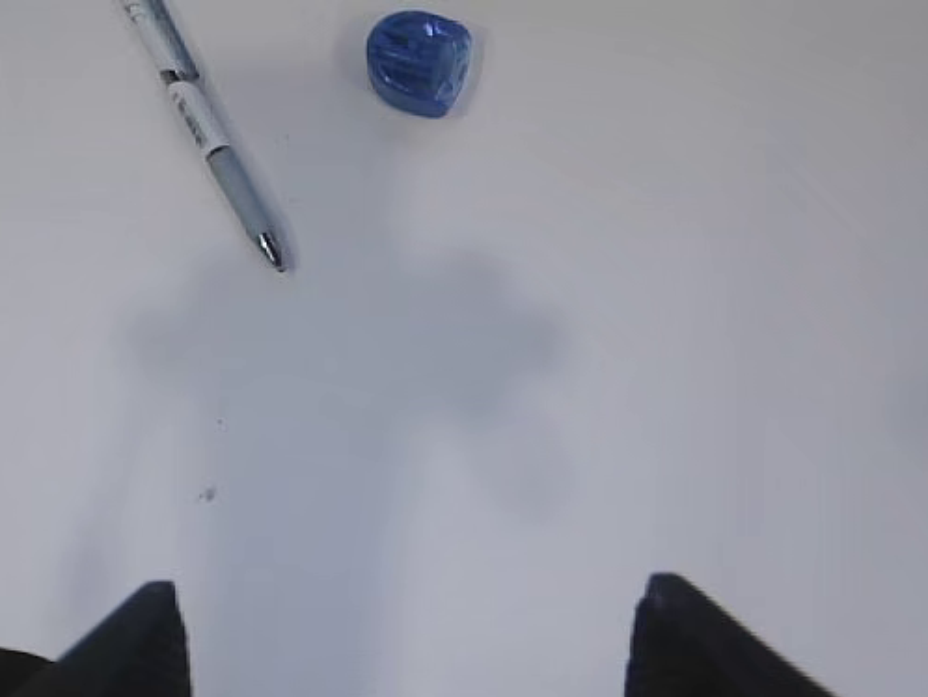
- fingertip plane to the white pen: 26.8 centimeters
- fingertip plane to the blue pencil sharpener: 29.4 centimeters
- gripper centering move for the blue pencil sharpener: right: 1.2 centimeters, up: 5.2 centimeters
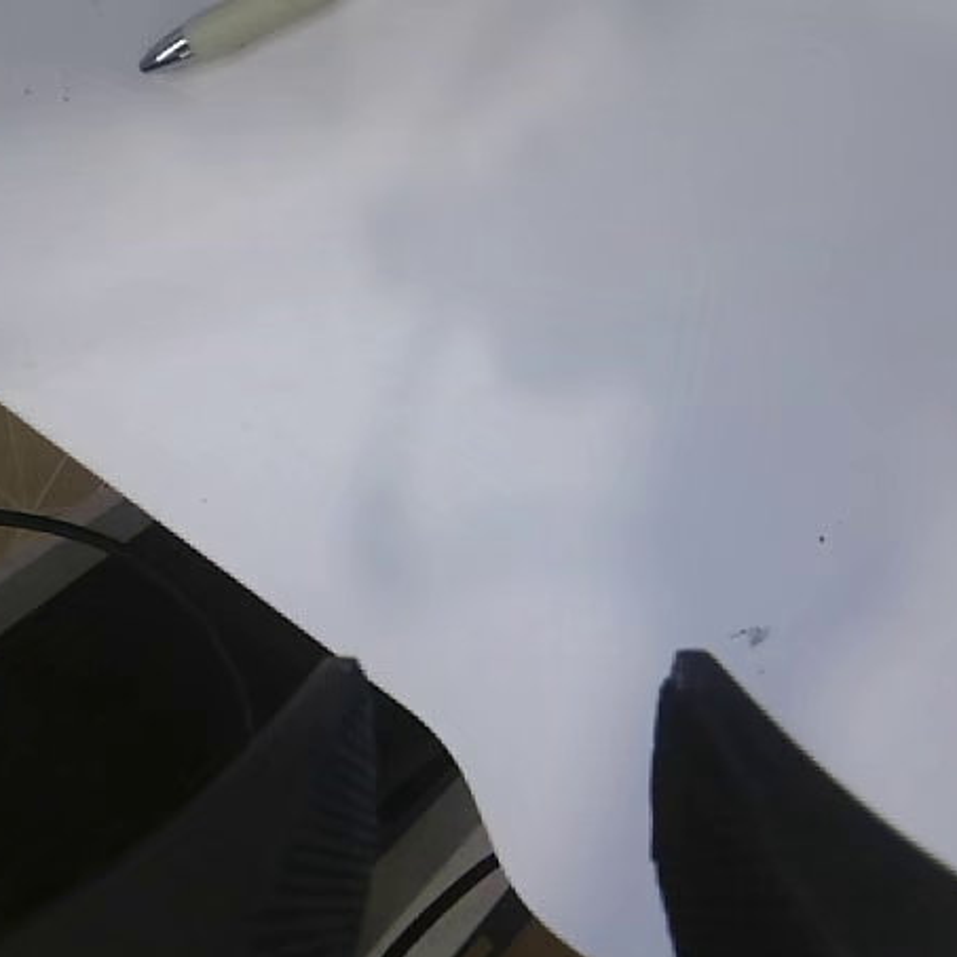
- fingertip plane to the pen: 20.0 centimeters
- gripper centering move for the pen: left: 7.3 centimeters, up: 6.3 centimeters
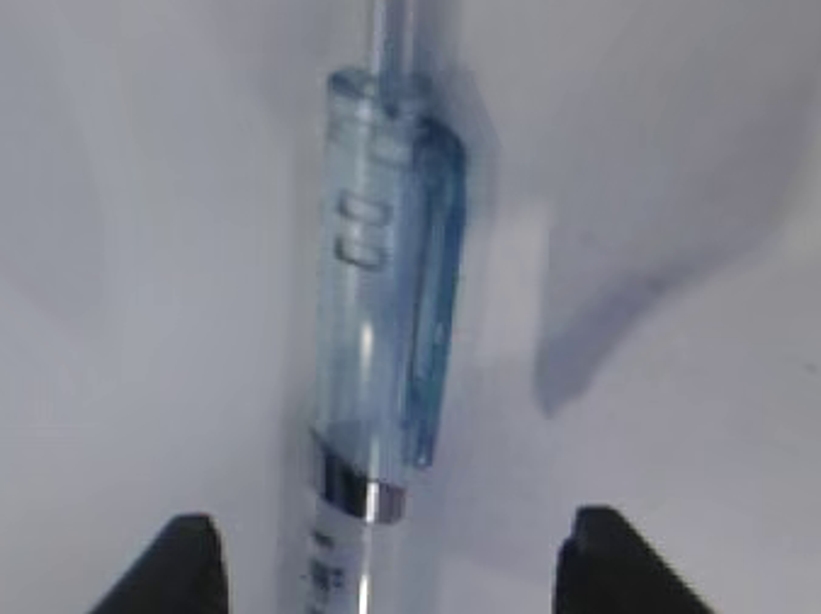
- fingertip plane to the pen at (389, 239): 1.7 centimeters
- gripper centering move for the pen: right: 0.1 centimeters, up: 2.7 centimeters
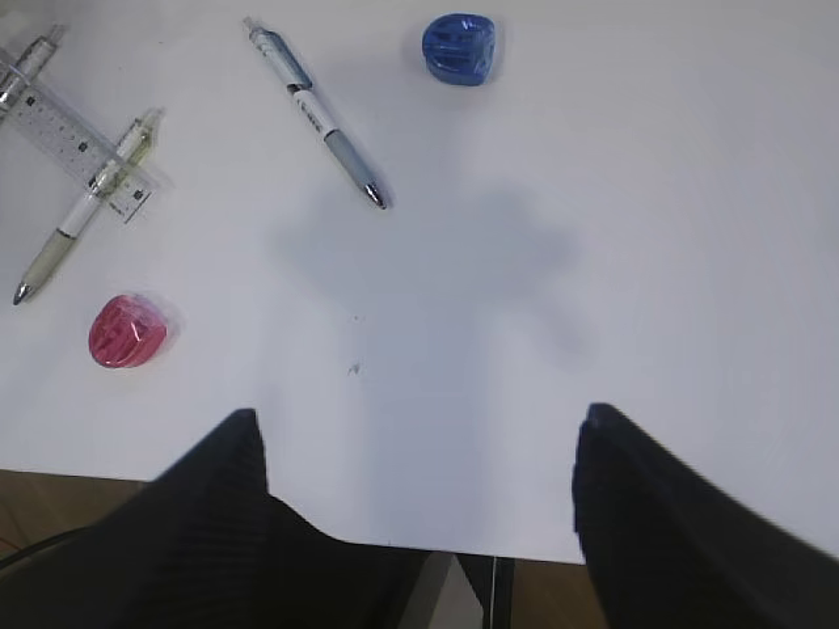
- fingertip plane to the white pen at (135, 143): 30.9 centimeters
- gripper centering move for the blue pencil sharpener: right: 3.1 centimeters, up: 4.9 centimeters
